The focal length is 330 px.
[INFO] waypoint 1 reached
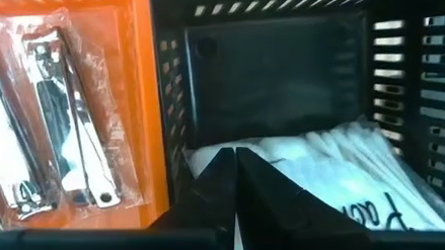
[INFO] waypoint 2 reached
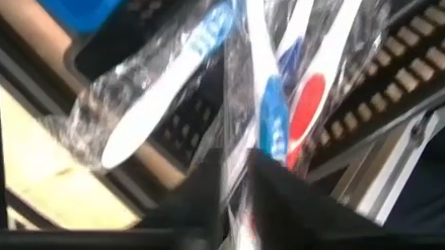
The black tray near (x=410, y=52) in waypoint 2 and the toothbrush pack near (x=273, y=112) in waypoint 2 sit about 8.0 cm from each other.
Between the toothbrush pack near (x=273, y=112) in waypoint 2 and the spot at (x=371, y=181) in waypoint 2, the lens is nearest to the toothbrush pack near (x=273, y=112) in waypoint 2.
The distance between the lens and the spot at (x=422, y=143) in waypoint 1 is 14.2 cm.
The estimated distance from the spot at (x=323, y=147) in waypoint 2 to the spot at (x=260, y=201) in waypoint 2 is 7.7 cm.
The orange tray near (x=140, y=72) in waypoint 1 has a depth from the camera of 8.8 cm.
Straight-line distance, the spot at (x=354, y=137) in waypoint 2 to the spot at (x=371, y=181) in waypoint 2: 2.0 cm.
